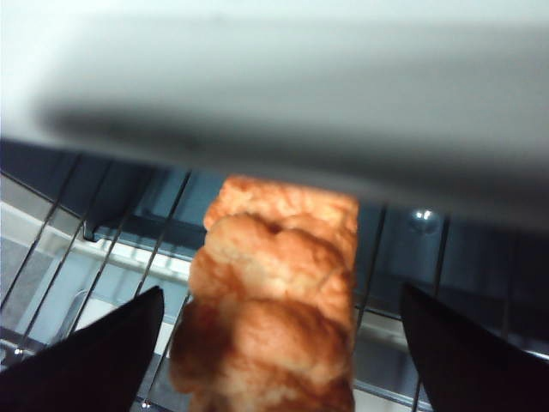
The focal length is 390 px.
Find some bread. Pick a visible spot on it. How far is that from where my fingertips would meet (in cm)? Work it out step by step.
Where the fingertips would meet: pixel (284, 297), depth ≈ 12.3 cm
Bread: pixel (263, 336), depth ≈ 9.9 cm
Forward = object depth − fingertip depth = 9.9 − 12.3 = -2.4 cm
Right of the fingertips ≈ -0.5 cm
Down from the fingertips ≈ 0.4 cm
Straight-line distance = √(forward² + right² + down²) = √((-2.4)² + (-0.5)² + 0.4²) = 2.5 cm
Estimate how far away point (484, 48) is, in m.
0.082
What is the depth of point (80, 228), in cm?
21.7
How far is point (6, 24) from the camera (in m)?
0.106
